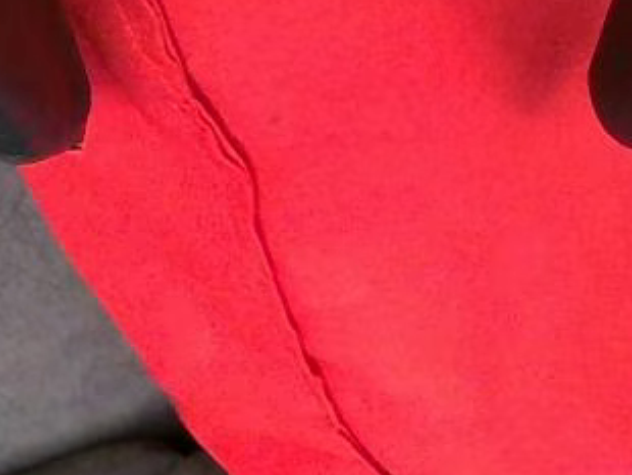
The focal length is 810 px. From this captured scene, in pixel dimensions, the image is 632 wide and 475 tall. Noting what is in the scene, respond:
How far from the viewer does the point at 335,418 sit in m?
0.145

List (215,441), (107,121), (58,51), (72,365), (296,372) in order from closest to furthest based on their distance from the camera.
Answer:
(58,51)
(107,121)
(296,372)
(215,441)
(72,365)

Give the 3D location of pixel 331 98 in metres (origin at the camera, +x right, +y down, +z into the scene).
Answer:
(0.002, -0.019, 0.108)

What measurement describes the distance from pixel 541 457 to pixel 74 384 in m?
0.150

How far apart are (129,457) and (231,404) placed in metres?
0.117

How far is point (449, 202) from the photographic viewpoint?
12.0 cm

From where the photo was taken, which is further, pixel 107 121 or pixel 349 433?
pixel 349 433

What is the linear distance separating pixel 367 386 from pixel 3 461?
0.169 meters

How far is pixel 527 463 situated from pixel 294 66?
0.094 meters

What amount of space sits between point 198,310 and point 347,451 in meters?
0.039

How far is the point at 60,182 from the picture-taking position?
12.7cm

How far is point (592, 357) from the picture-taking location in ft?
0.486

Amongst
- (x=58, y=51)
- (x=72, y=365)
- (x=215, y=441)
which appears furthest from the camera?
(x=72, y=365)

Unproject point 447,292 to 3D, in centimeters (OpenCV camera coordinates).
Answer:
(2.1, 0.9, 12.8)

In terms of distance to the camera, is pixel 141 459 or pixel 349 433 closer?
pixel 349 433

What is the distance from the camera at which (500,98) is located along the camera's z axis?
114 mm

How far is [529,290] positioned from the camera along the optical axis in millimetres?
135

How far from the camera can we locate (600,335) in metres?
0.147

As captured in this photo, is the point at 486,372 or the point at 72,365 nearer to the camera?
the point at 486,372

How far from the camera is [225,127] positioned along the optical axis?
0.355 feet

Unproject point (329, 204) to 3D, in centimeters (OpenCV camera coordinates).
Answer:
(0.2, -0.5, 11.5)

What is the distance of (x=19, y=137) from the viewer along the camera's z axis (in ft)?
0.281
